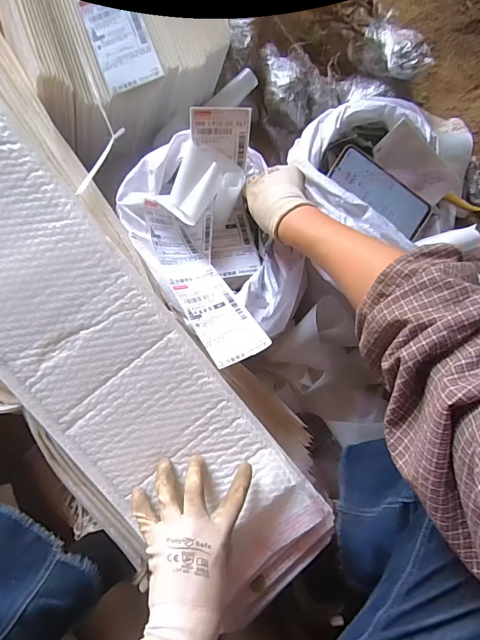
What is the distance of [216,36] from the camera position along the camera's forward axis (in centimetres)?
52.8

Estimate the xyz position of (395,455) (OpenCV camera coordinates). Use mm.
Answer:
(127, 110, 325)

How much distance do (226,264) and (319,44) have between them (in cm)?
47.5

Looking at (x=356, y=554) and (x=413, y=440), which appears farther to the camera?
(x=356, y=554)

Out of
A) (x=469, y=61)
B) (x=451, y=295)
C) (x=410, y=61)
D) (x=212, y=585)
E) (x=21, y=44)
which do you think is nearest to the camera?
(x=451, y=295)

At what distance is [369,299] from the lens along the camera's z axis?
0.353 m

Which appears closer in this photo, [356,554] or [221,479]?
[221,479]

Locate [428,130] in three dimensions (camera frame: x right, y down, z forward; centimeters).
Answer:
(26.8, -26.9, 56.5)

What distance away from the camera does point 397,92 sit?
703 millimetres

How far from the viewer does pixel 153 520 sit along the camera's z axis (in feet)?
1.332

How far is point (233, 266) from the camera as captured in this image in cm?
56.1

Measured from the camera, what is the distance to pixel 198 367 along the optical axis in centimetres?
44.4

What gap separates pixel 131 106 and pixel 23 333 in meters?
0.356

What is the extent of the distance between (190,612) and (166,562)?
0.046 meters

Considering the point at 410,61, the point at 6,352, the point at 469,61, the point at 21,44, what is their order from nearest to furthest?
the point at 6,352 < the point at 21,44 < the point at 410,61 < the point at 469,61

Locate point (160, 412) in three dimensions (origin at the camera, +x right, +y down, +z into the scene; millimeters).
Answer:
(-88, 102, 440)

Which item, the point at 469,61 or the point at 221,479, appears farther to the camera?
the point at 469,61

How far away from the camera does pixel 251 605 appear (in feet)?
1.510

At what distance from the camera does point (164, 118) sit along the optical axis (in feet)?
2.072

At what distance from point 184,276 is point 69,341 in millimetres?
166

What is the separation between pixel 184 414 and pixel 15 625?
0.249 metres

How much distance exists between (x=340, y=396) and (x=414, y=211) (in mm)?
300

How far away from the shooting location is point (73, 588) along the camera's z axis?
18.40 inches
